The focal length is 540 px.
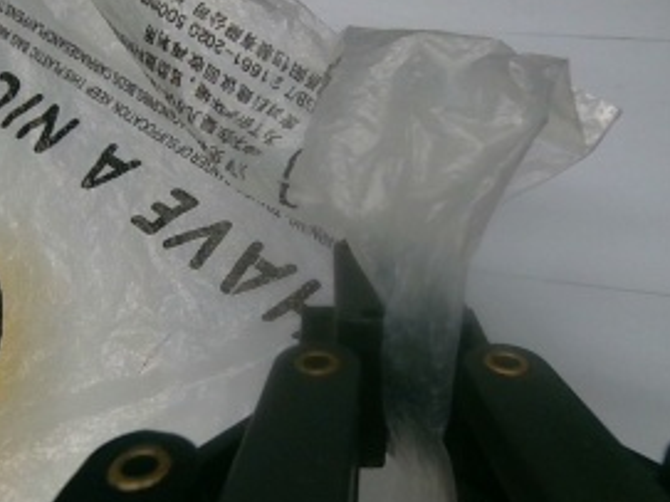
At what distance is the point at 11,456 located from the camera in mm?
123

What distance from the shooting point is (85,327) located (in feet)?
0.388

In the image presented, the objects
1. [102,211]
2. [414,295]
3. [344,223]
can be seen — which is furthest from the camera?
[102,211]

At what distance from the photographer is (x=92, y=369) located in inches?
4.44

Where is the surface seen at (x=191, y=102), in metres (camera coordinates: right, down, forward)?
(-0.038, -0.040, 0.145)

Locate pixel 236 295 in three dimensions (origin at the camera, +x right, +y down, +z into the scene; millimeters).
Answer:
(-22, 10, 120)

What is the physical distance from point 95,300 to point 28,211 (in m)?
0.034

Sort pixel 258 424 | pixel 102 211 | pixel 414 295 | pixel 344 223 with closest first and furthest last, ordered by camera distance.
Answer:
1. pixel 258 424
2. pixel 414 295
3. pixel 344 223
4. pixel 102 211

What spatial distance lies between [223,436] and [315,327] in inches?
0.91

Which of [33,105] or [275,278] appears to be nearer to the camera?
[275,278]

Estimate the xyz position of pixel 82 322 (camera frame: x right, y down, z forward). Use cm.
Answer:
(-5.6, 1.6, 11.9)

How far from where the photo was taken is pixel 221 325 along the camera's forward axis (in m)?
0.117

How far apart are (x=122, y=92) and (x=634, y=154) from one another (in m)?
0.151

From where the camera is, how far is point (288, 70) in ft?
0.473

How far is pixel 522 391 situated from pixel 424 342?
18 millimetres

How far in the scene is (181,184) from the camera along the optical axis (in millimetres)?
138

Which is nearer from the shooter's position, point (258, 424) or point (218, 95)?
point (258, 424)

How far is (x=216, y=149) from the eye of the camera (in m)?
0.141

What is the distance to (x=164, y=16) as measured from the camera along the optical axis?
0.480ft

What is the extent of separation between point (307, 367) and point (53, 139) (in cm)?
11.2

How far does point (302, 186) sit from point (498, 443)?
79 millimetres

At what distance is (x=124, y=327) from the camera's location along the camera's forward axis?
11.7 cm
